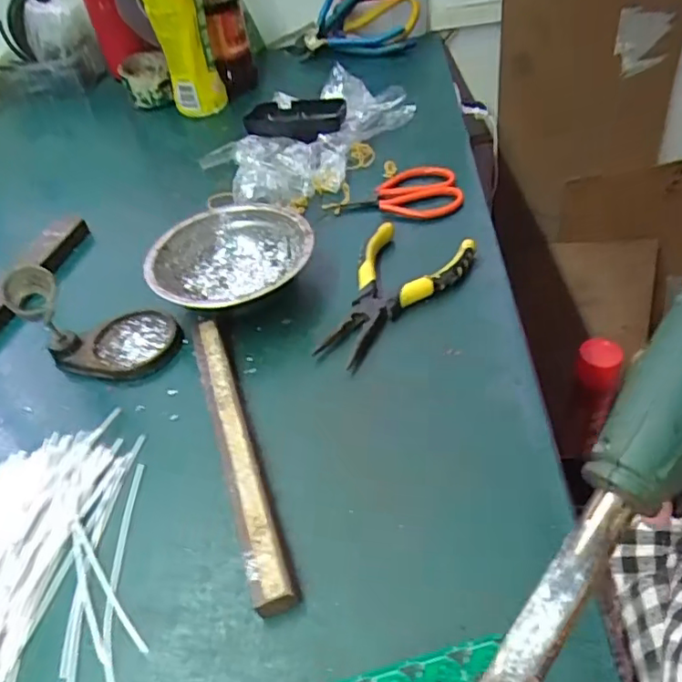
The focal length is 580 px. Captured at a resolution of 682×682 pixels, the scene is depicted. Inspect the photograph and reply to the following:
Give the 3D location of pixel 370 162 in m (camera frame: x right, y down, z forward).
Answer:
(0.028, -0.169, 0.552)

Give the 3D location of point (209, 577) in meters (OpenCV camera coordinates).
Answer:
(-0.069, 0.125, 0.306)

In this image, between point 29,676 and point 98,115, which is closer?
point 29,676

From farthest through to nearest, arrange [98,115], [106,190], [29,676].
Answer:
[106,190], [98,115], [29,676]

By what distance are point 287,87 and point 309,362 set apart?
44.9 centimetres

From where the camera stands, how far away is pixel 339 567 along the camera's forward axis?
0.303 m

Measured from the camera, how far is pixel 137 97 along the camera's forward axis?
708 millimetres

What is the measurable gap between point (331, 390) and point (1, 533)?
21.0cm

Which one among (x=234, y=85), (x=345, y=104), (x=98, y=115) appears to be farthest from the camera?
(x=98, y=115)

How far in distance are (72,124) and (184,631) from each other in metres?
0.733

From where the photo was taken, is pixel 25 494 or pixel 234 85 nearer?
pixel 25 494

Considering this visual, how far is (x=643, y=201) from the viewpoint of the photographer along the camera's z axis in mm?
848

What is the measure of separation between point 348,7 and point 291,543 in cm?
57.0

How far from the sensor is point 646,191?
83.6cm

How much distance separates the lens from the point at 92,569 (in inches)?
12.31

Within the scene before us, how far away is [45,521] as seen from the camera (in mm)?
335

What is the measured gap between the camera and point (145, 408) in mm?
395

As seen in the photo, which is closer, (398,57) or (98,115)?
(398,57)

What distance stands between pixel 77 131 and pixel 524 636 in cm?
84.1

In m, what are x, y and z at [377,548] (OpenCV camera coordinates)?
(0.020, 0.111, 0.310)

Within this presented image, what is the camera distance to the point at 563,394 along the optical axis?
902 millimetres

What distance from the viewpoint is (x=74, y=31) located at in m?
0.759

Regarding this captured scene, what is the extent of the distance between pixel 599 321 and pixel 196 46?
0.754m
